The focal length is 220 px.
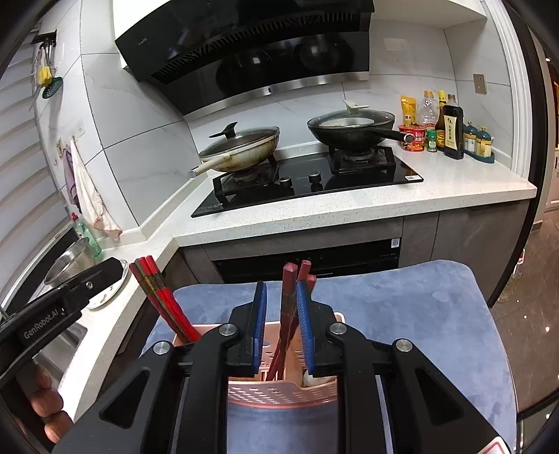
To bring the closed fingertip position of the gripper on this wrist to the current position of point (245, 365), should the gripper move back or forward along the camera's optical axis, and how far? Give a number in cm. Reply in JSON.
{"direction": "back", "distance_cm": 6.8}

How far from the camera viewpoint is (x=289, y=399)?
206 millimetres

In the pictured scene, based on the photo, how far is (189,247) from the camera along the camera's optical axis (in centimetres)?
65.4

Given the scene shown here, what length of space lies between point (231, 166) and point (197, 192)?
1.041 ft

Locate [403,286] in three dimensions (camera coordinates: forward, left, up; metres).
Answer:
(0.347, -0.226, -0.096)

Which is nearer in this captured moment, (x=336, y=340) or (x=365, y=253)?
(x=336, y=340)

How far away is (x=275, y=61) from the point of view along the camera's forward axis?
2.161 ft

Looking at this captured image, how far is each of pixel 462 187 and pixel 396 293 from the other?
0.424 metres

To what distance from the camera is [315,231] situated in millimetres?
565

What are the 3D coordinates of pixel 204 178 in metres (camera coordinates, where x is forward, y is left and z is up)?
(1.074, 0.406, 0.297)

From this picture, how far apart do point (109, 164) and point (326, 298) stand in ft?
2.391

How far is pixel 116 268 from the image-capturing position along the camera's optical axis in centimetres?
12.8

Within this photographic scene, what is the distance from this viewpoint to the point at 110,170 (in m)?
0.512

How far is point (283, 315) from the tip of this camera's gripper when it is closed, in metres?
0.059

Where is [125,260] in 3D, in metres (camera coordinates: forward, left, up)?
(0.530, 0.471, -0.077)

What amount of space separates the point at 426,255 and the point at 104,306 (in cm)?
95.2

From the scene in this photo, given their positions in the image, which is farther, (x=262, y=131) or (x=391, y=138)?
(x=262, y=131)

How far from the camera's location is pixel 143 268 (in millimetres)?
199

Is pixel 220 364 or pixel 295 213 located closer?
pixel 220 364

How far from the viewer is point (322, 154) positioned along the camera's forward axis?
0.929 m

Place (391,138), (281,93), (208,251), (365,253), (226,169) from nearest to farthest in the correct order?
(391,138) → (365,253) → (208,251) → (226,169) → (281,93)

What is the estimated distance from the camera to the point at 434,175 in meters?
0.549

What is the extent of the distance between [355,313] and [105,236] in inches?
36.83

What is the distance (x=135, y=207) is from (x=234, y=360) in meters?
0.753

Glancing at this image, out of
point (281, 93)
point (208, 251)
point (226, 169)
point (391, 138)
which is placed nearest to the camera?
point (391, 138)

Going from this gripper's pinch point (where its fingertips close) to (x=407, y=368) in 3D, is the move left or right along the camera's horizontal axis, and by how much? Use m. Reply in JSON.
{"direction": "right", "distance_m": 0.038}

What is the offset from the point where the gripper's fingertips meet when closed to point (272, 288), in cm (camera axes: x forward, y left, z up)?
(30.5, 1.8, -7.4)
